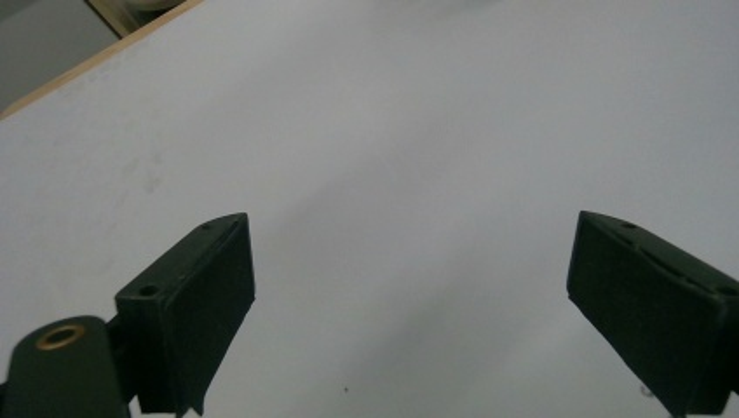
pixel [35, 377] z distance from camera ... 53 millimetres.
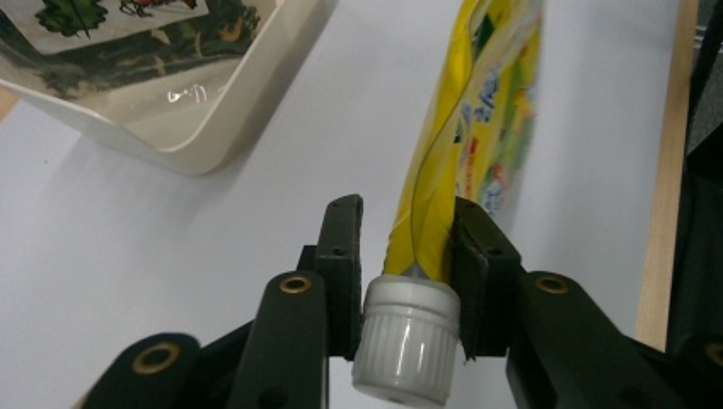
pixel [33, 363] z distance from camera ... 238 millimetres.
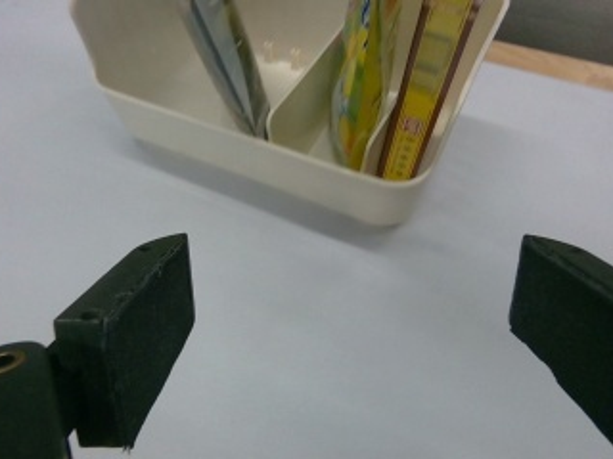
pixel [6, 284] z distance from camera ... 238 millimetres.
